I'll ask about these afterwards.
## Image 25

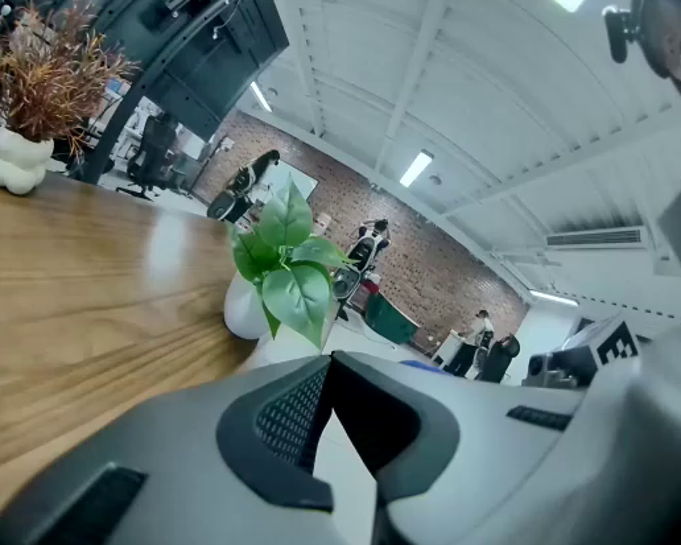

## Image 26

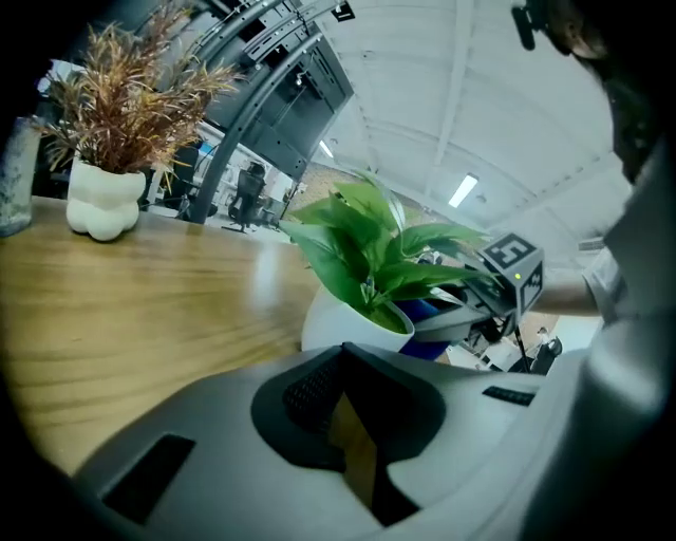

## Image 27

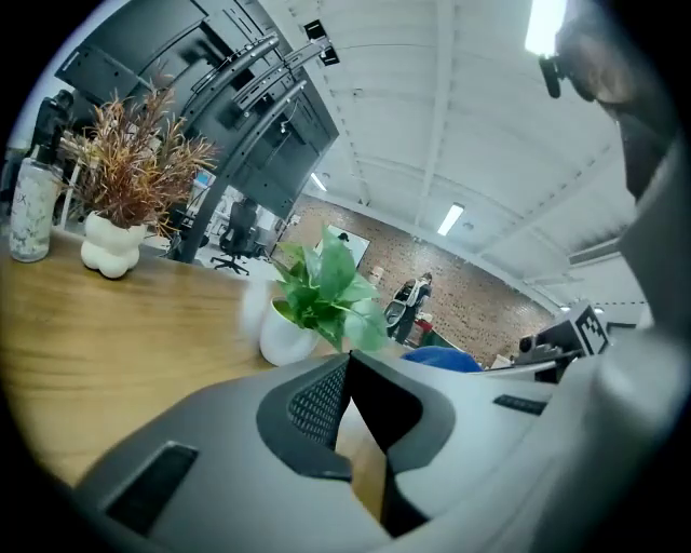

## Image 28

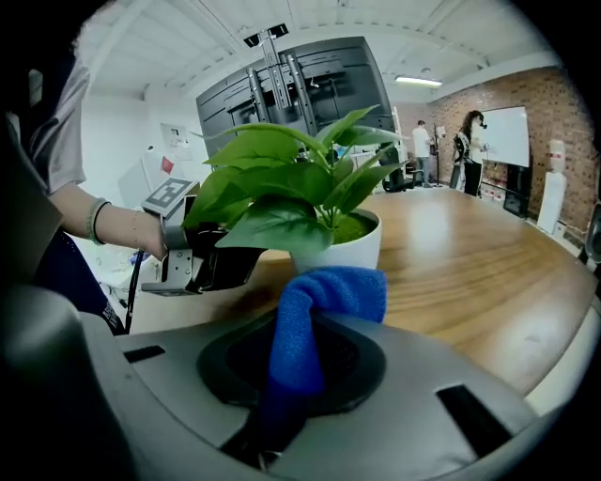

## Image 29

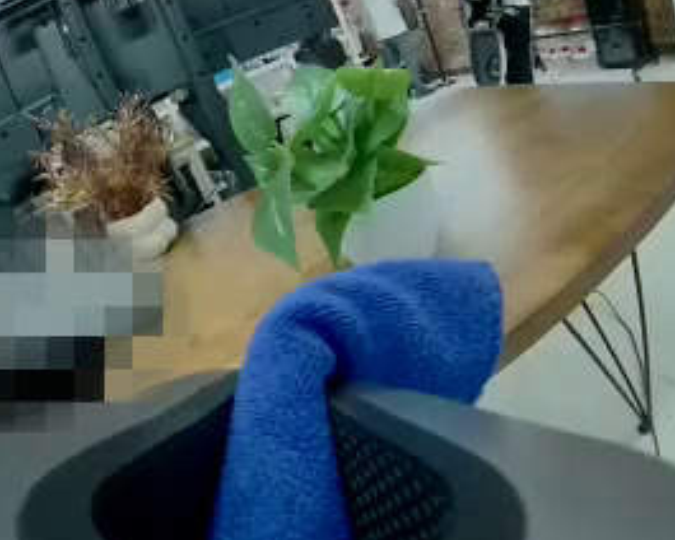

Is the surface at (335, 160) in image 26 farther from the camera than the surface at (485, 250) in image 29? Yes.
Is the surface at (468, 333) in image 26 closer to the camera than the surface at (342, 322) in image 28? No.
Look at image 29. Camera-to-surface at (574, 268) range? 0.3 m.
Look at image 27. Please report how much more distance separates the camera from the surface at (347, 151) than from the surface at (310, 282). 2.3 m.
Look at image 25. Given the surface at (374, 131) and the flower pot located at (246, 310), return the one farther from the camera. The surface at (374, 131).
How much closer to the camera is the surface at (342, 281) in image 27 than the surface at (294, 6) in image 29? 0.7 m.
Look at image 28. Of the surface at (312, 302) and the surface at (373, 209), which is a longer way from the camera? The surface at (373, 209).
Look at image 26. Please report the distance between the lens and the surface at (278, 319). 0.2 m.
